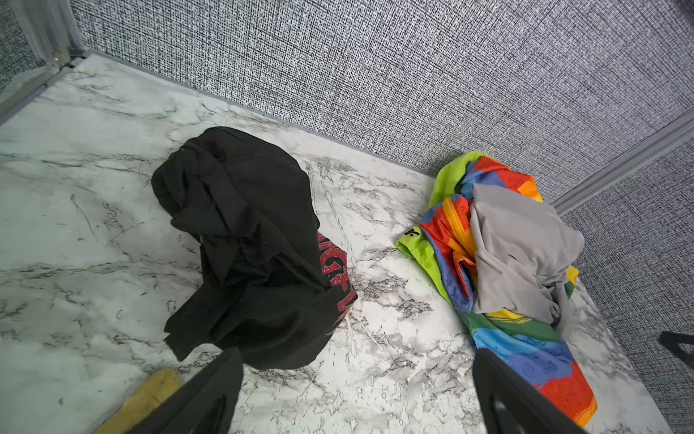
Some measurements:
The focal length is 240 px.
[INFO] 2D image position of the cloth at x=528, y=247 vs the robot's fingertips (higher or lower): higher
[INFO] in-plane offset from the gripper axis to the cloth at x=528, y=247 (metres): right 0.262 / down 0.107
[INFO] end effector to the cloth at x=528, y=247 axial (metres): 0.246
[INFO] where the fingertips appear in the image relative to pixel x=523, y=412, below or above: above
